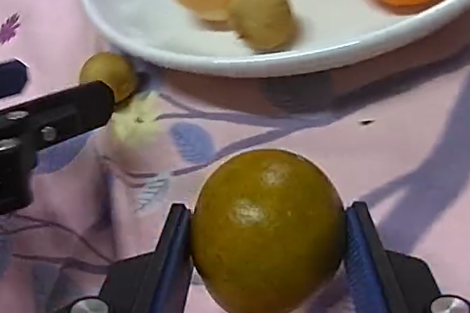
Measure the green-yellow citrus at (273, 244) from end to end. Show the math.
Actual span ~ 3.9 cm
Edges: (229, 158), (303, 302)
Span in pixels = sqrt((303 - 229)**2 + (302 - 158)**2) = 162 px
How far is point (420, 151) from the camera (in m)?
0.174
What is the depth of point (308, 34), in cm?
21.7
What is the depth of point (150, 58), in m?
0.195
